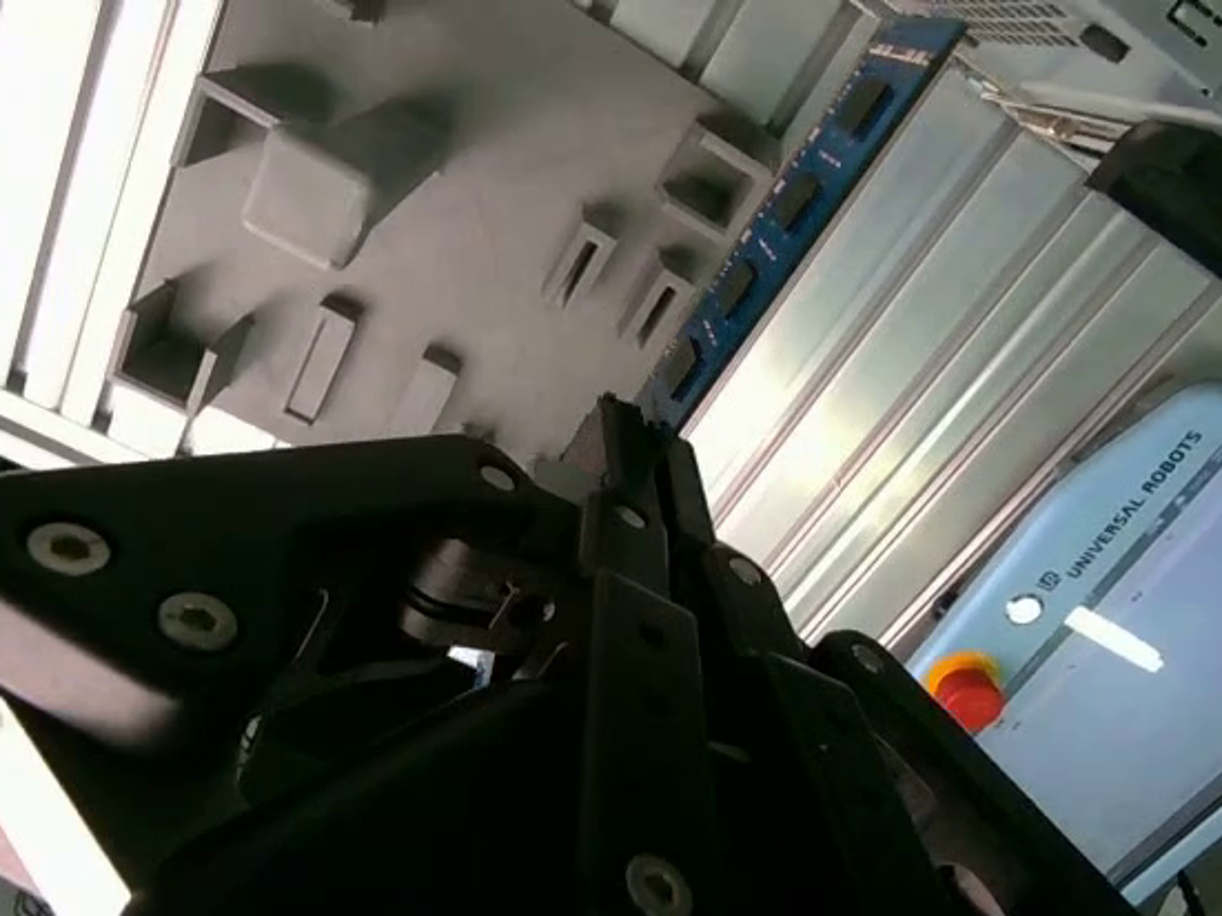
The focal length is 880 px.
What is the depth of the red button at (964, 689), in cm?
39.9
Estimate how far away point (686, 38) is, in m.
0.323
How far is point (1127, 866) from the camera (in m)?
0.497
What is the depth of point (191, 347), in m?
0.382
